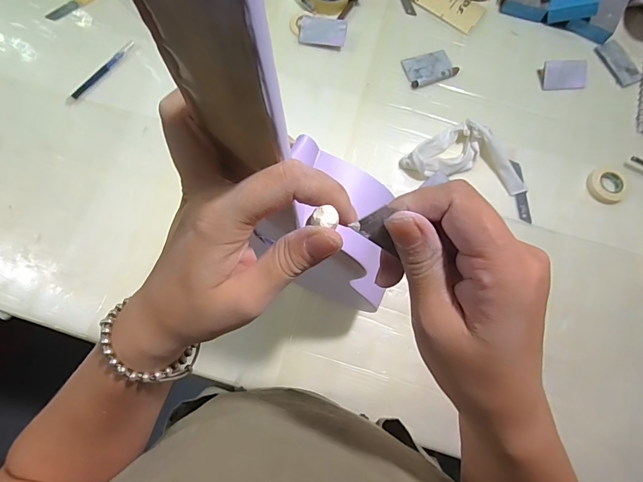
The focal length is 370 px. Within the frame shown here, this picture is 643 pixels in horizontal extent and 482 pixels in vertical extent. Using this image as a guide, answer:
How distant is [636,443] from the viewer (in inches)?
19.86

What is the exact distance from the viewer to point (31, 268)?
1.626ft

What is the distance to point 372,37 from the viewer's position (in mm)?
620

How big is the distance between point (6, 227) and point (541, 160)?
0.780 metres

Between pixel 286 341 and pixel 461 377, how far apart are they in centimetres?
35.5

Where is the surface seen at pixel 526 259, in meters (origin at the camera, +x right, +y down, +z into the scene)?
(0.079, 0.007, 0.148)

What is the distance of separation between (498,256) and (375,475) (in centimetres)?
14.3

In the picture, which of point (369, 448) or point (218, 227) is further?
point (369, 448)

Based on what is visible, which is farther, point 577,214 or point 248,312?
point 577,214

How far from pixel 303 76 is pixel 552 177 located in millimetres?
410

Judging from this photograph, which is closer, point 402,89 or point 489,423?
point 489,423

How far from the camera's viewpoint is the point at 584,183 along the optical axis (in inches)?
22.70

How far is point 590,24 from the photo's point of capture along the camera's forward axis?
2.042 ft

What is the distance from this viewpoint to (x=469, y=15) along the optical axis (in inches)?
25.20

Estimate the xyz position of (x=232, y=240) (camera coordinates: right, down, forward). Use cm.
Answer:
(-3.9, 0.0, 16.0)

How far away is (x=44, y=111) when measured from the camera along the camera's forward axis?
0.542 meters

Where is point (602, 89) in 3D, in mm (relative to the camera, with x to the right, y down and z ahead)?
(449, -242, 619)

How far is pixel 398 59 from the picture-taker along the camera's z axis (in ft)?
2.005

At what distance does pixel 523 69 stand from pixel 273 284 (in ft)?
2.138

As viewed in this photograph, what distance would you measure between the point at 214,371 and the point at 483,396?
15.16 inches

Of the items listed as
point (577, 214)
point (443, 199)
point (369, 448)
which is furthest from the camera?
point (577, 214)

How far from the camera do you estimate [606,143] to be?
0.596m

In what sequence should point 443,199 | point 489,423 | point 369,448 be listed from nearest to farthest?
point 443,199
point 489,423
point 369,448
